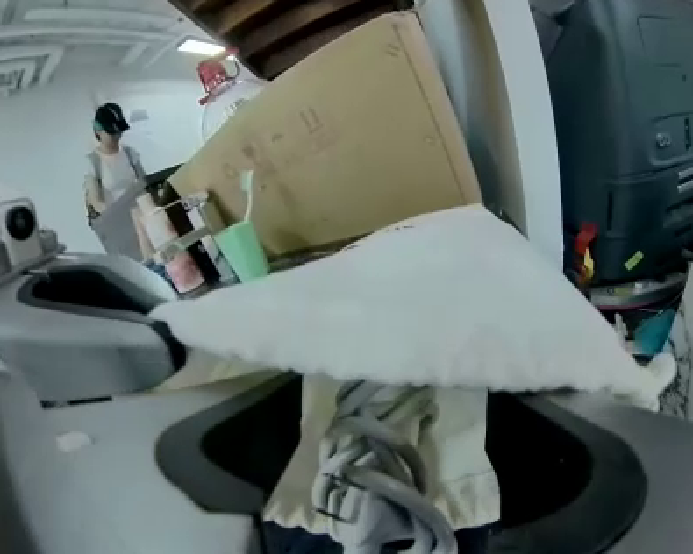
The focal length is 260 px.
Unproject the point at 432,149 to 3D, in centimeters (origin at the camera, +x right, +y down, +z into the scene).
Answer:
(11.3, -17.1, 31.7)

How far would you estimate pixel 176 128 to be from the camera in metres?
2.54

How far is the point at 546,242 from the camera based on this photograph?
54.2cm

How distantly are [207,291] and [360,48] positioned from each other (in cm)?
48.0

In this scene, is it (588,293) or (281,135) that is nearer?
(281,135)

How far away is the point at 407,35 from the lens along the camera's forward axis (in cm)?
22.6

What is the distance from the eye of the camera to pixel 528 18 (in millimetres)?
289

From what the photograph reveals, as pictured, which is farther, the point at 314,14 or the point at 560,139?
the point at 314,14

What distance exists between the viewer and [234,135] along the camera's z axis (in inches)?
14.73

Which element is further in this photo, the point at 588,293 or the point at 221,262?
the point at 588,293

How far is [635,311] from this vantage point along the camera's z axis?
51.0 centimetres

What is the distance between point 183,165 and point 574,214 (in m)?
0.99

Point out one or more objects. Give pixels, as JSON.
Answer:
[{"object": "grey cord", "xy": [379, 519]}]

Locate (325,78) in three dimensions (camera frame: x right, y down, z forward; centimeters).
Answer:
(-3.5, -25.0, 28.4)

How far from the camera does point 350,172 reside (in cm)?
37.0

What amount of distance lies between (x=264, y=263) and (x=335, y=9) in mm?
1953

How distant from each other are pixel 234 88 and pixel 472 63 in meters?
0.62

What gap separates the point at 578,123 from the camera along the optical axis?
45.4 centimetres
